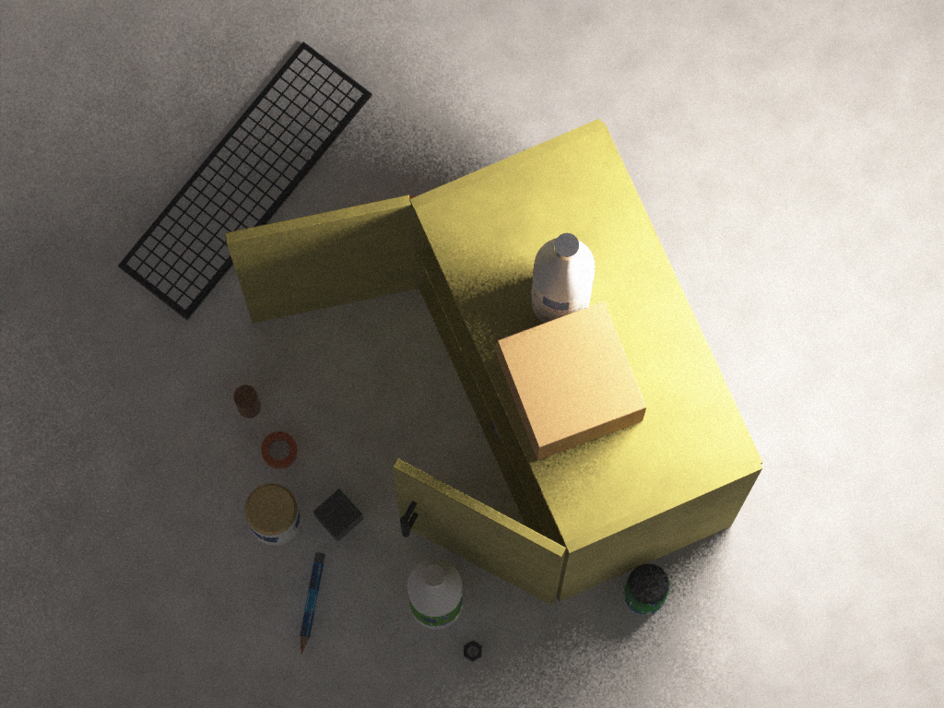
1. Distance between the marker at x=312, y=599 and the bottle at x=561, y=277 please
0.84 m
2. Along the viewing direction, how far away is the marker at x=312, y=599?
4.53 m
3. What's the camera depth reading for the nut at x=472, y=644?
4.52 m
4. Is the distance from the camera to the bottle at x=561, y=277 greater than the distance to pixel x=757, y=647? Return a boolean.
False
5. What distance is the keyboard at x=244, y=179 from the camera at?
4.66 m
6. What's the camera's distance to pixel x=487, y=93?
4.70 m
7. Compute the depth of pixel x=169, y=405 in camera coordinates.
4.60 m
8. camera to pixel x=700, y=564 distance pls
4.56 m
